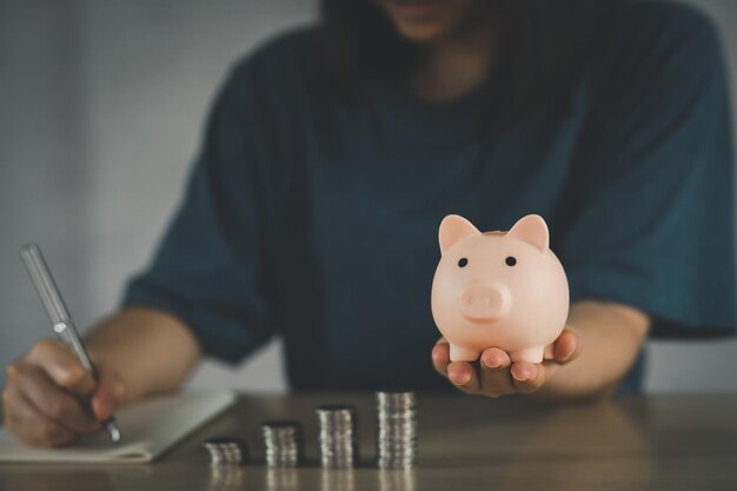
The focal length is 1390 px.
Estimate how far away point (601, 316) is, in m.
1.051
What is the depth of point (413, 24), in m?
1.126
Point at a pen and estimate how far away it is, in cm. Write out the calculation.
Pixel: (60, 317)
Edges: (27, 244), (119, 439)
Size in the image = √((119 − 27)² + (439 − 244)²) = 216 px
Physical size ≈ 14.5 cm
Depth = focal length × physical size / size in the image = 1390 × 14.5 / 216 = 93.3 cm
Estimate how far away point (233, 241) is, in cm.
130.9
